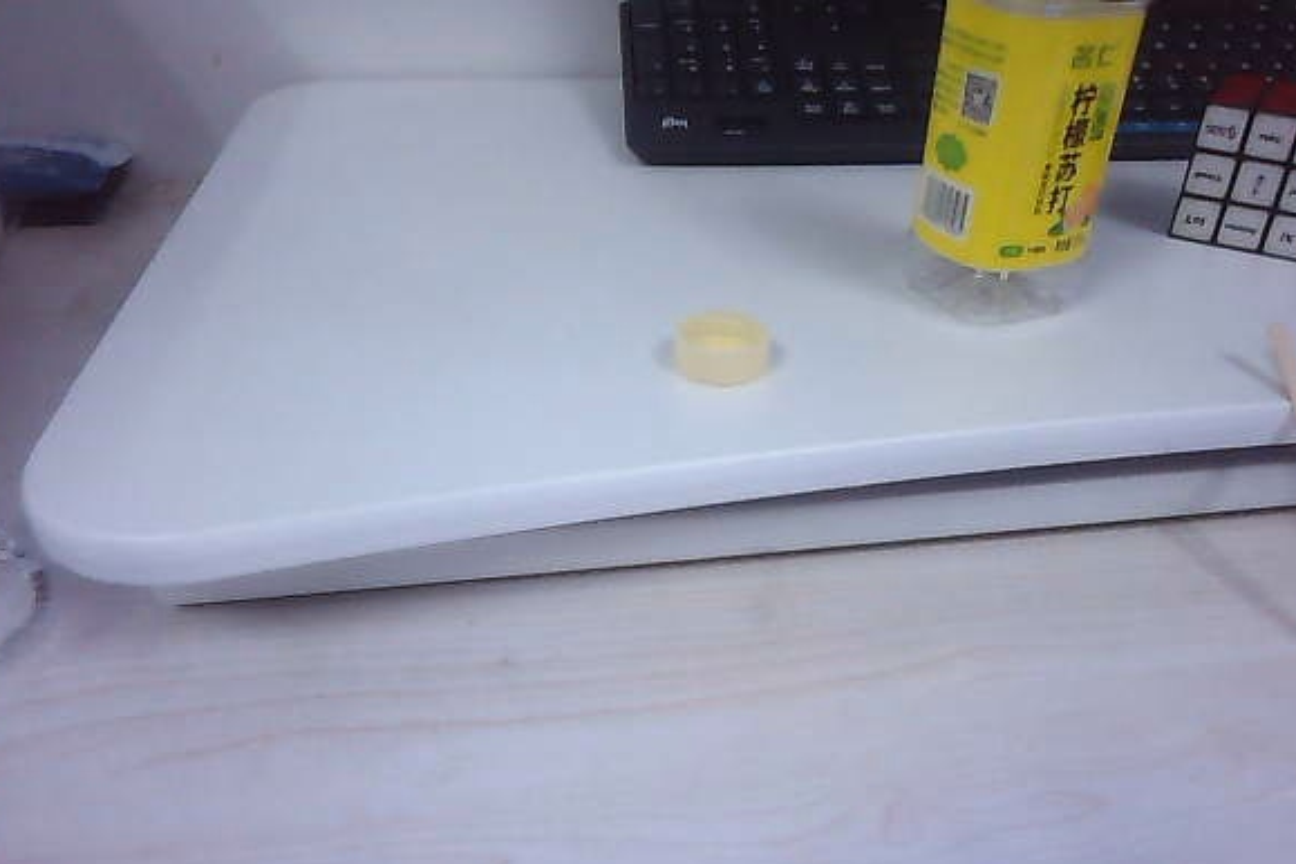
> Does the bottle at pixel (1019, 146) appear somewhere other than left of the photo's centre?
yes
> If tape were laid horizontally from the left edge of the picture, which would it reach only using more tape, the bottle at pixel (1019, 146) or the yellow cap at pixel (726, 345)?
the bottle
